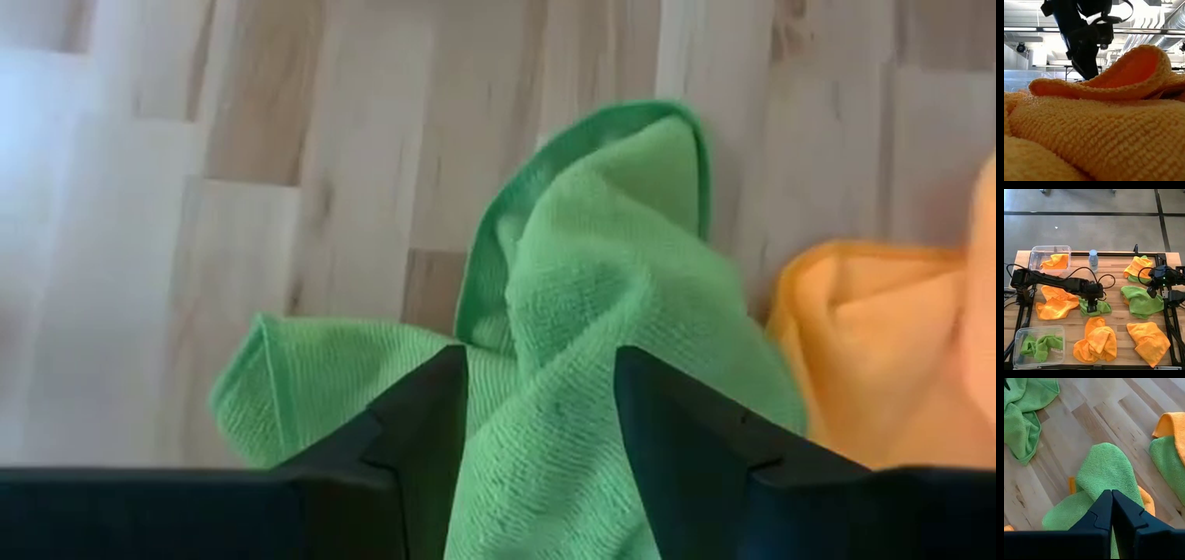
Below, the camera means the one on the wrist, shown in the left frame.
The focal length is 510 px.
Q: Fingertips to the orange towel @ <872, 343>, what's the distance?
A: 13.6 centimeters, roughly.
